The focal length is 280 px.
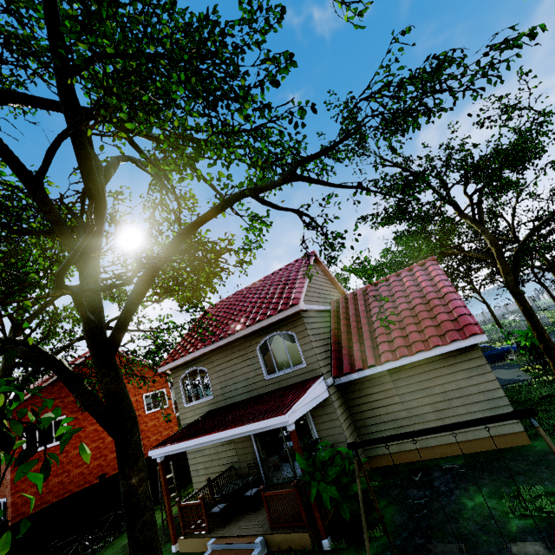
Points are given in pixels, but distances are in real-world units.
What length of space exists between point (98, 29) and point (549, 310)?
172 feet

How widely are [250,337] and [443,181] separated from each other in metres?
13.1

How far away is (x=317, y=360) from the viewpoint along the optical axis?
10469 millimetres

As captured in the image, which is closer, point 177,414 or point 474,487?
point 474,487

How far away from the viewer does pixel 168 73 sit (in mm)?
3525

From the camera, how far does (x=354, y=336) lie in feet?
37.9

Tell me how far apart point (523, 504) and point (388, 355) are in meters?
4.65

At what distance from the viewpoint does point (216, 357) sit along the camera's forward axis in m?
12.9

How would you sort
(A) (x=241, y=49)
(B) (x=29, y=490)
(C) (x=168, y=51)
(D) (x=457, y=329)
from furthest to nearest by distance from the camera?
1. (B) (x=29, y=490)
2. (D) (x=457, y=329)
3. (A) (x=241, y=49)
4. (C) (x=168, y=51)

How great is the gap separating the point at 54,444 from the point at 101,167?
17.7m

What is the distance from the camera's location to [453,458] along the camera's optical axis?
8805mm

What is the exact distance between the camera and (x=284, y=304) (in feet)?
36.5

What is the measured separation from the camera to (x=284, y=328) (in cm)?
1131

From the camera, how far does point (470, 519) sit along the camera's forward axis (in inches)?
239

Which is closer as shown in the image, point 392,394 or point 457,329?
point 457,329

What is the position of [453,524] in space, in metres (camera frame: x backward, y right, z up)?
(-6.10, 3.88, -5.42)

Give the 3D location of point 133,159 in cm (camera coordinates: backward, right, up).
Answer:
(-784, -405, 334)

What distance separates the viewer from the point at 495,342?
2770 centimetres

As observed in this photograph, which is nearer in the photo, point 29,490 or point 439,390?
point 439,390

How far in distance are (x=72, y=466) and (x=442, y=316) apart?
20747 mm

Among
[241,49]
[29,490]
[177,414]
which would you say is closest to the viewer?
[241,49]

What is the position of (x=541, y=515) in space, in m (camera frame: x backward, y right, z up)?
(-5.53, 5.26, -4.74)

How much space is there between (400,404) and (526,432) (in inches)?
141
